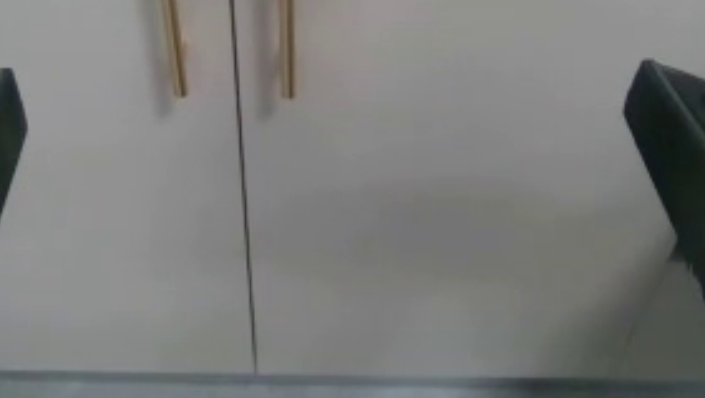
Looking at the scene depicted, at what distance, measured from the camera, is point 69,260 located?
823mm

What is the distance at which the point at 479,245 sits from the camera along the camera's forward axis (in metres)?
0.840

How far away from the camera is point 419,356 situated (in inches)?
39.43

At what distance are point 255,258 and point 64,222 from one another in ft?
0.634

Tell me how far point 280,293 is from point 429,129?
0.282 metres

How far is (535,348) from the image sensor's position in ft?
3.277

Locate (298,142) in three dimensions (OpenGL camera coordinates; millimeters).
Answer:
(-49, 50, -714)

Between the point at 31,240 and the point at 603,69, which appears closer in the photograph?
the point at 603,69

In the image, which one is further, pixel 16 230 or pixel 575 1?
pixel 16 230

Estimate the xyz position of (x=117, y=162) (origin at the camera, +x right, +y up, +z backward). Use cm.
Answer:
(-21.1, 3.3, -71.7)

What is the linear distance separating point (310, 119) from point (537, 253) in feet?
0.977

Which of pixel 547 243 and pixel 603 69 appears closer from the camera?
pixel 603 69

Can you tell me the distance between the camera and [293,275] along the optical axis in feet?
2.836

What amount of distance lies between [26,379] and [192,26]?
0.708 m

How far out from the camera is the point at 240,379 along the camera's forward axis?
44.30 inches

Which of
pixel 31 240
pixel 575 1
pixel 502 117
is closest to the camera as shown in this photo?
pixel 575 1

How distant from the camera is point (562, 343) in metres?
0.991

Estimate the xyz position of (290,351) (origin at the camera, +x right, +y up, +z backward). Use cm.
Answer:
(-7.6, -17.8, -98.6)

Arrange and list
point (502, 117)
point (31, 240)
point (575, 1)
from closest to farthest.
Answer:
point (575, 1)
point (502, 117)
point (31, 240)

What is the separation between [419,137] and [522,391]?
0.548m

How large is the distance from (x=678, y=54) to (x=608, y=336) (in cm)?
42.5

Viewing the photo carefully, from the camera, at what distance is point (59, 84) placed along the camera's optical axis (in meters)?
0.644

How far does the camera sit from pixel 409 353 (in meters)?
1.001
